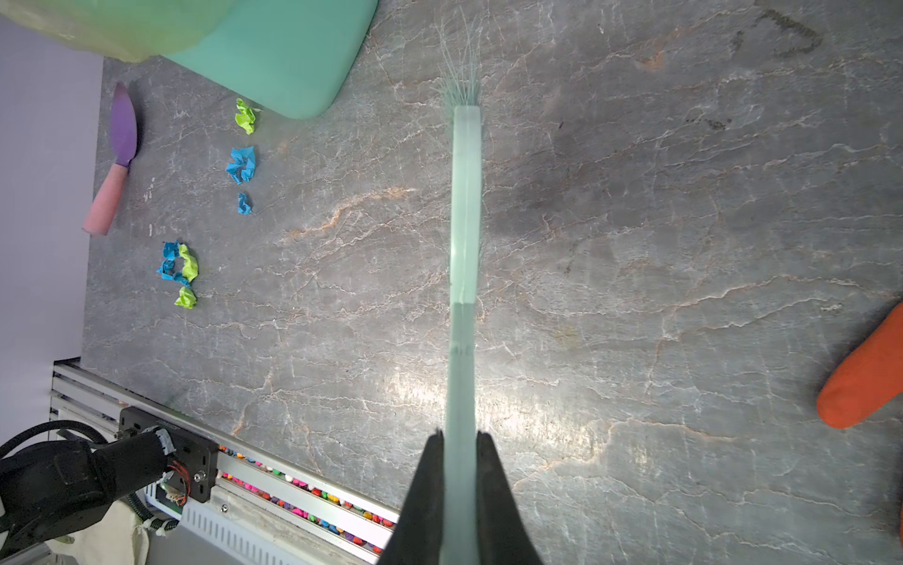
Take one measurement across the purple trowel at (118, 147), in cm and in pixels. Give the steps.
Real size ≈ 19.2 cm
Edges: (98, 235), (130, 100)
Size in the image = √((130 − 98)² + (235 − 100)²) = 139 px
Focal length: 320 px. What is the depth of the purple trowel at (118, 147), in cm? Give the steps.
Depth = focal length × real size / size in the image = 320 × 19.2 / 139 = 44.2 cm
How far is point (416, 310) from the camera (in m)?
0.313
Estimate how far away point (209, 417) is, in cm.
41.6
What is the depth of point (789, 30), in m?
0.218
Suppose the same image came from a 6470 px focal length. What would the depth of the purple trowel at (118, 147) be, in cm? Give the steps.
Depth = focal length × real size / size in the image = 6470 × 19.2 / 139 = 893.7 cm
